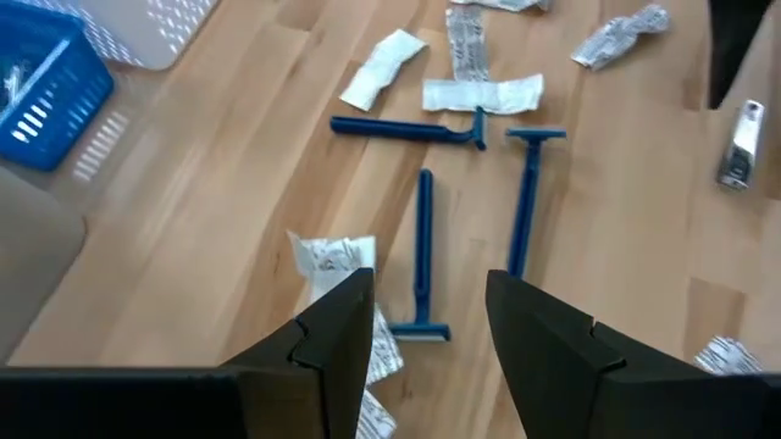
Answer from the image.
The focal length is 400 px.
Q1. Which lateral direction should the end effector move to line up with the small chrome clipper seen at (738, 162)?
A1. right

Q2. The blue plastic razor seen at (345, 126): move left or right to align with the gripper?
A2. right

Q3. If the robot picked up the white sachet seen at (399, 46), which horizontal direction would it need to carry it to reach the blue bin seen at (66, 89)?
A3. left

Q4. Hey, in this wrist-cam shot, is the blue plastic razor seen at (345, 126) down or up from the white sachet seen at (399, 46)?
A4. down

Q5. For moving the small chrome clipper seen at (738, 162) to the blue bin seen at (66, 89), state the direction in the image: up or down.
A5. up

